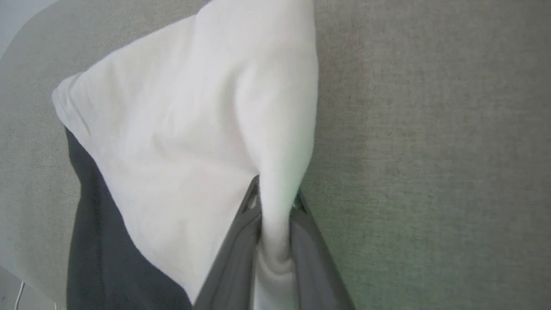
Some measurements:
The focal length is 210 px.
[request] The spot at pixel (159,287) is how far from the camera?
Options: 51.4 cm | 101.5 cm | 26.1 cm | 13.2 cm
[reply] 13.2 cm
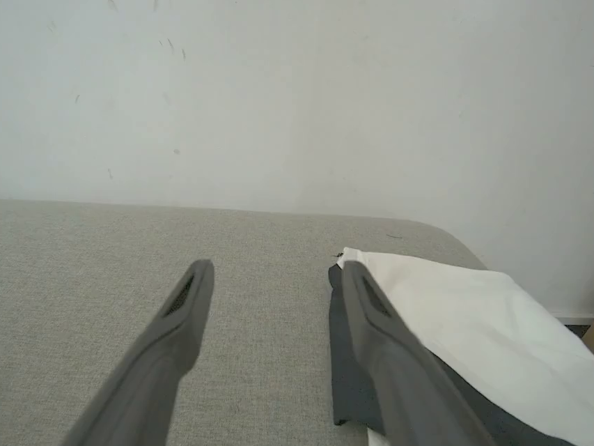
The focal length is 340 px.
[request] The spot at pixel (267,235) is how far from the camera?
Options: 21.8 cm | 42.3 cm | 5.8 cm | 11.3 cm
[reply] 42.3 cm
